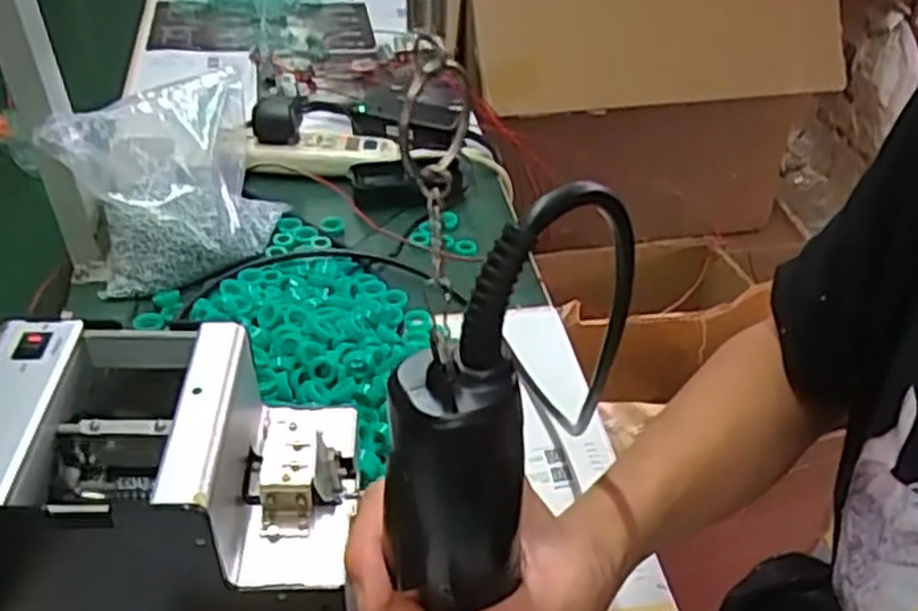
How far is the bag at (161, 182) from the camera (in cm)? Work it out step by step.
Opposite edges: (39, 149), (242, 81)
Physical size: about 18.0 cm
Size in pixels = sqrt((242 - 39)^2 + (149 - 81)^2) = 214 px
Focal length: about 830 px
Distance = focal length * physical size / size in pixels = 830 * 18.0 / 214 = 69.8 cm
